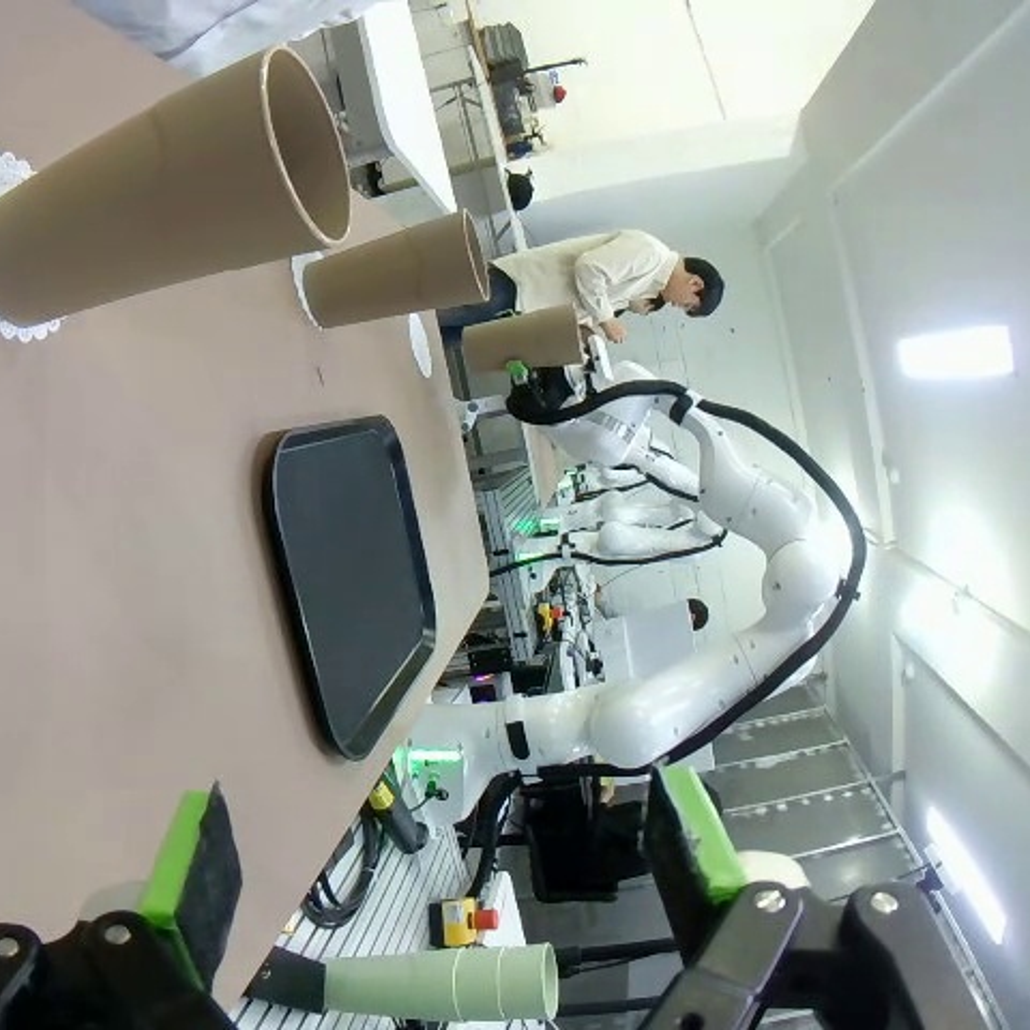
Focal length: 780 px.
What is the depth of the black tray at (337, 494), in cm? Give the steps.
Actual size ≈ 27.2 cm
Edge pixels: (322, 426), (385, 724)
Size in pixels = sqrt((385 - 322)^2 + (724 - 426)^2) = 305 px
Depth = focal length * actual size / size in pixels = 780 * 27.2 / 305 = 69.6 cm
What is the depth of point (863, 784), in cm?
375.5
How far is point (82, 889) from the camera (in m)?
0.298
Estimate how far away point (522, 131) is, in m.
3.878
